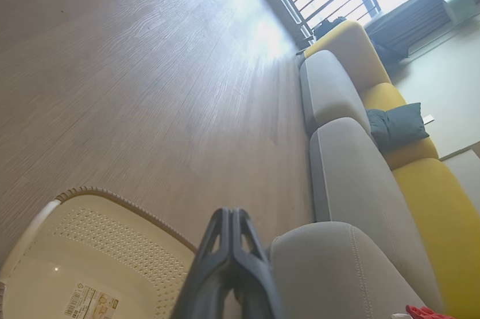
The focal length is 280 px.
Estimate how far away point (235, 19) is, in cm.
179.7
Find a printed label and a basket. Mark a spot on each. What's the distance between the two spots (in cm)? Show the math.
Printed label: pixel (93, 304), depth ~ 46.6 cm
Basket: pixel (95, 267), depth ~ 49.4 cm
Offset across the image ~ 5.6 cm
Depth offset = 49.4 - 46.6 = 2.8 cm
Distance = sqrt(offset across the image**2 + depth offset**2) = sqrt(5.6**2 + 2.8**2) = 6.3 cm
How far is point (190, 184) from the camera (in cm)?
80.2
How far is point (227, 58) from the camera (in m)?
1.404
